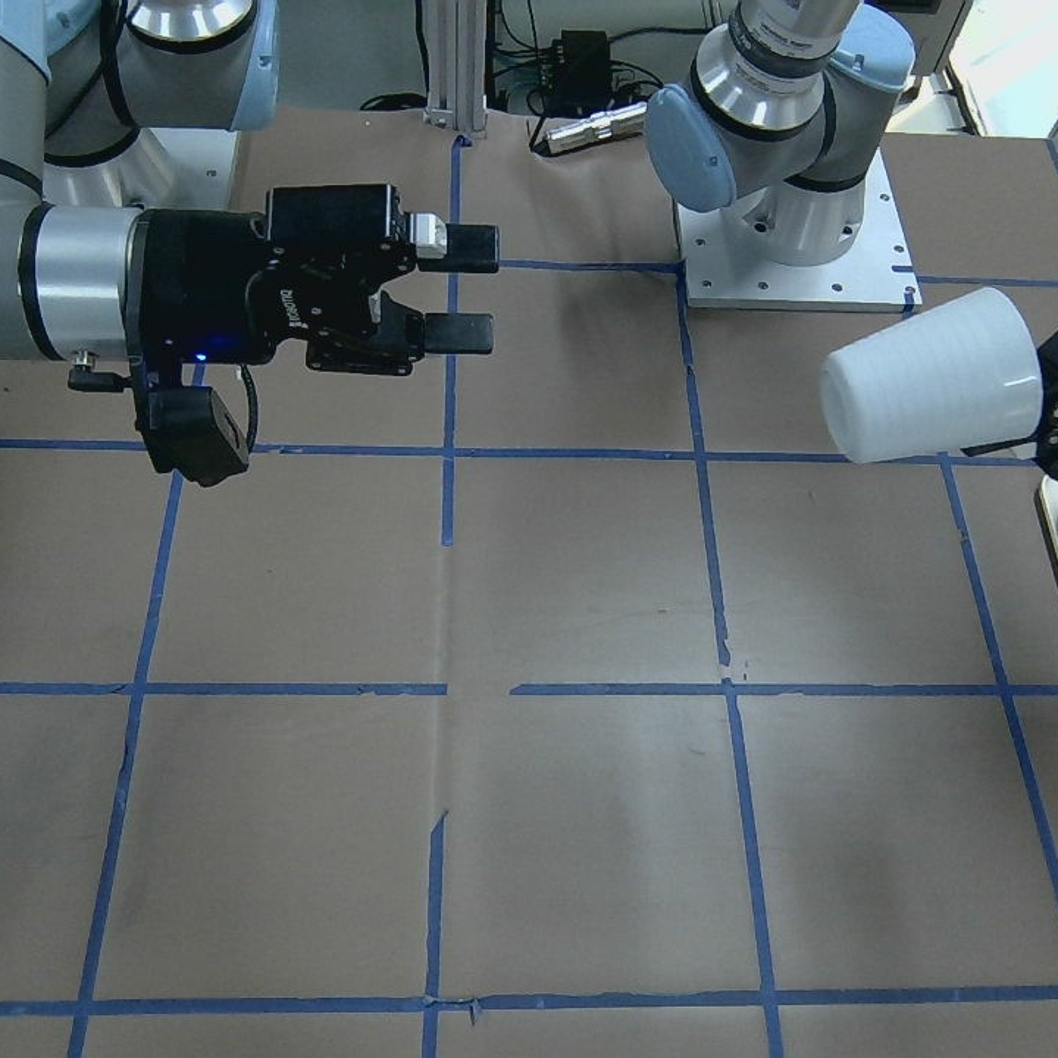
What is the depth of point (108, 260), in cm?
47.8
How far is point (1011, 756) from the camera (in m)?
0.842
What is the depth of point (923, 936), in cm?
77.1
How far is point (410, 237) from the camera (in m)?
0.465
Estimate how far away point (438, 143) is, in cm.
116.6
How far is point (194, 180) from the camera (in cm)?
111.2
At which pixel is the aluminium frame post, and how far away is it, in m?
(454, 30), 1.092 m
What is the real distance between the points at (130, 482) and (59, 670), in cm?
18.8
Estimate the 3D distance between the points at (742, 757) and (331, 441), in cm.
47.0
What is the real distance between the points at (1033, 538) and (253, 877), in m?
0.743
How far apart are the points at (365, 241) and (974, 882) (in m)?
0.673
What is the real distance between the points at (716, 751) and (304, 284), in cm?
52.1
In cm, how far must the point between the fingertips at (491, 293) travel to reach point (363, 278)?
7.6
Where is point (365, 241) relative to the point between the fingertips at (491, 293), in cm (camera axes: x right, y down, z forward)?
-5.3, -0.5, -7.4
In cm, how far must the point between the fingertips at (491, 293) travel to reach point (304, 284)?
9.5
